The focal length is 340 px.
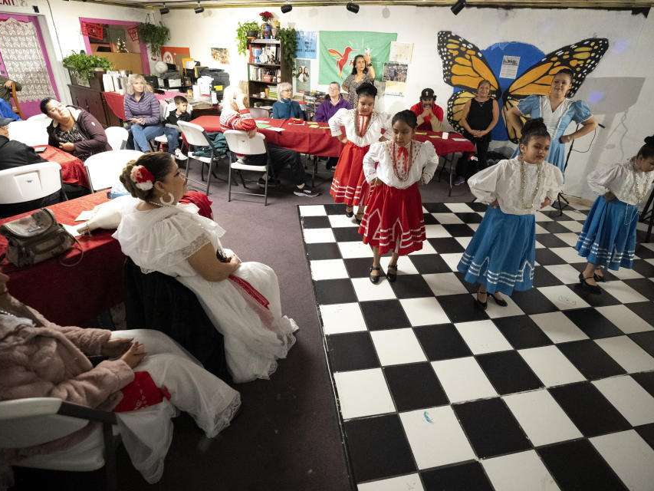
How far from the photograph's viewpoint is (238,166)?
13.8 feet

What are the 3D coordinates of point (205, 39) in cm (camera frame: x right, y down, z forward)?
(-297, -504, 841)

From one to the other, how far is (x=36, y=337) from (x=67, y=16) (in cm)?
991

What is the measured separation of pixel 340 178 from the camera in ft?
13.0

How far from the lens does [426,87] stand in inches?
233

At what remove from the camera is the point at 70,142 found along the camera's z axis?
144 inches

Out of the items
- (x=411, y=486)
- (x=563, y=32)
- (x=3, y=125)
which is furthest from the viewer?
(x=563, y=32)

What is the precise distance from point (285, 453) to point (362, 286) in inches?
59.2

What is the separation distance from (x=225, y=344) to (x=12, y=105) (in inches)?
319

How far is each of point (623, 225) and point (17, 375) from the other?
384 centimetres

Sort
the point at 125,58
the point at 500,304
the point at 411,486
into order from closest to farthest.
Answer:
the point at 411,486 < the point at 500,304 < the point at 125,58

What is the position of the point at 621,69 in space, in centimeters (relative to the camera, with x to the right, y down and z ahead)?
(371, -222, 438)

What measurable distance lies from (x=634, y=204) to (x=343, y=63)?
5280mm

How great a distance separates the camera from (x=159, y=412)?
143 centimetres

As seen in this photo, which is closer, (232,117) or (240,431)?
(240,431)

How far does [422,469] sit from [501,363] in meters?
0.97

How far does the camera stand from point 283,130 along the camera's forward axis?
14.7 feet

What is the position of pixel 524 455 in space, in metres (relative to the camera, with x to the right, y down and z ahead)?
(1.00, 1.06, 1.76)

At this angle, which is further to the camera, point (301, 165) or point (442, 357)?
point (301, 165)

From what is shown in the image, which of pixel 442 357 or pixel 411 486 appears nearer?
pixel 411 486

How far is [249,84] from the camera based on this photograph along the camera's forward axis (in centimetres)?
741

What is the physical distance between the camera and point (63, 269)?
1.67 metres

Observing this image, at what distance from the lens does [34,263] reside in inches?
62.4
